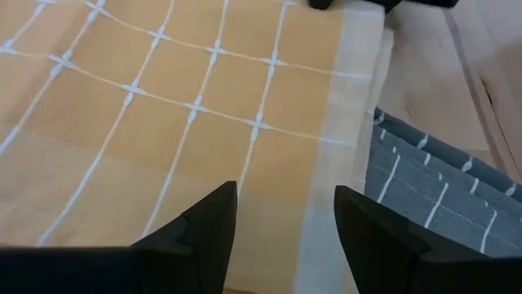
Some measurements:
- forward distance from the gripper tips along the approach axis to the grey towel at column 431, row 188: 0.04 m
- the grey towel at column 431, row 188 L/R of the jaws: Right
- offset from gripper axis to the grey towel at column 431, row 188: Right 0.09 m and down 0.02 m
